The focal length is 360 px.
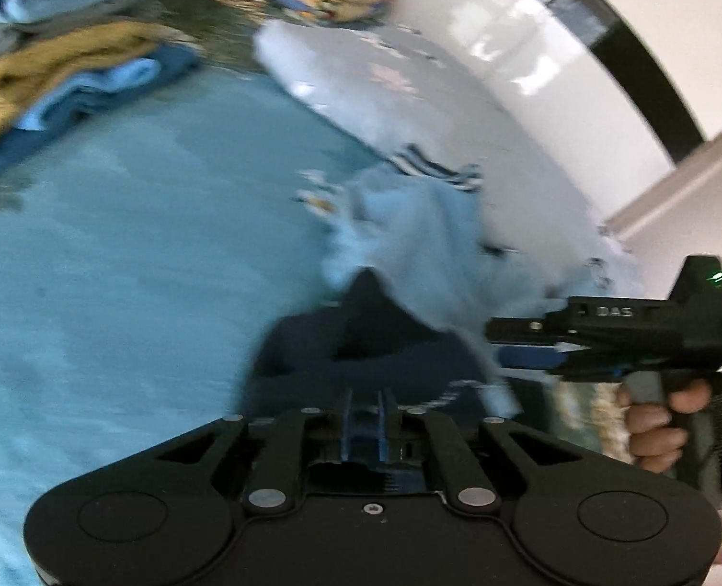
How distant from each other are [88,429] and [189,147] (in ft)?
0.98

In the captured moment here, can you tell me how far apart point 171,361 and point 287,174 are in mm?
249

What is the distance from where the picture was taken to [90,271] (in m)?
0.22

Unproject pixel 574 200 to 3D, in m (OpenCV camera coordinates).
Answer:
(0.691, -0.311, 0.990)

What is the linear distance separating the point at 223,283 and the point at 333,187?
0.622ft

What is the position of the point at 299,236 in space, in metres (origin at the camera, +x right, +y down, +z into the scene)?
(-0.061, -0.056, 0.351)

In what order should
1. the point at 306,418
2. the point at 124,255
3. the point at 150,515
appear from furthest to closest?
the point at 124,255, the point at 306,418, the point at 150,515

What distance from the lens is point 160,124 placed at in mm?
330

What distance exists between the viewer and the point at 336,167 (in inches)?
17.15

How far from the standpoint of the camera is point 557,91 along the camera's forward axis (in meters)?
1.29

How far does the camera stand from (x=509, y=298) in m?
0.41

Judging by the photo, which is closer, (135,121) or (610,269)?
(135,121)

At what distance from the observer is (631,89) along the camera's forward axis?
113.3cm

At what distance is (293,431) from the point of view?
3.41 inches

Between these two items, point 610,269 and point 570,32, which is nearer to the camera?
point 610,269

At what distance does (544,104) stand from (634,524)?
5.958ft

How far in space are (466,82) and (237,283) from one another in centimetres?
105.3

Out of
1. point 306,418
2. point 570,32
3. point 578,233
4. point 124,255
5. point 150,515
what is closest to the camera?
point 150,515

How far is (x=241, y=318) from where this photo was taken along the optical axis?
281 millimetres

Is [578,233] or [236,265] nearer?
[236,265]

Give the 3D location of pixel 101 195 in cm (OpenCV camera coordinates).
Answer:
(-23.7, -9.1, 25.4)

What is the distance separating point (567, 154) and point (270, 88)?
159.6 cm

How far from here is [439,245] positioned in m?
0.34
